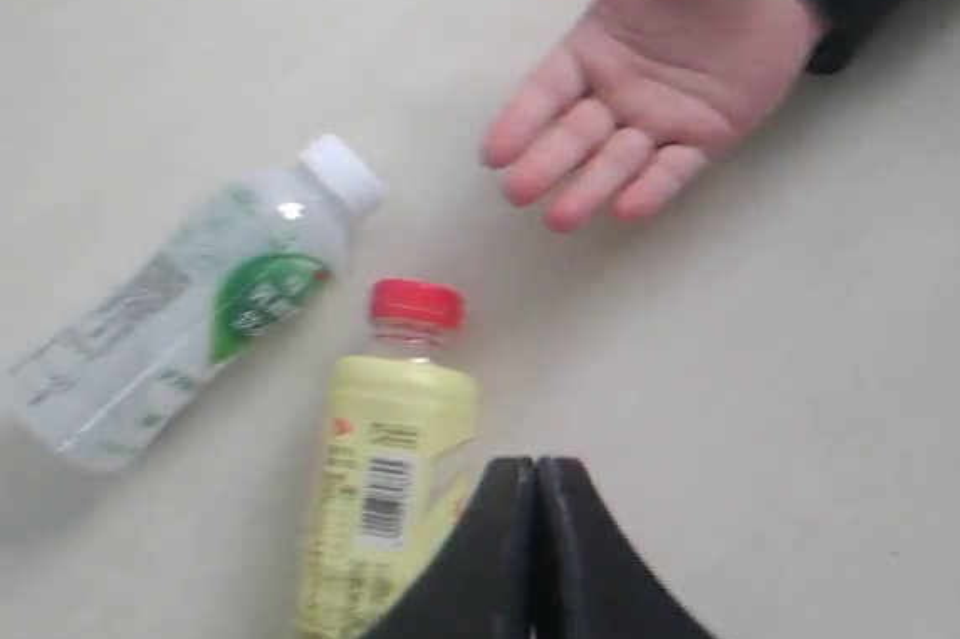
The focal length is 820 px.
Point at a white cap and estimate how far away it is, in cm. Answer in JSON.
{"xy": [343, 176], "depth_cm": 36.2}
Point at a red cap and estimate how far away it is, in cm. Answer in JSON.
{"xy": [417, 306], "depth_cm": 35.0}
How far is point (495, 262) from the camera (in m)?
0.402
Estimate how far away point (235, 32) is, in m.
0.425
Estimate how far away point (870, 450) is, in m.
0.383
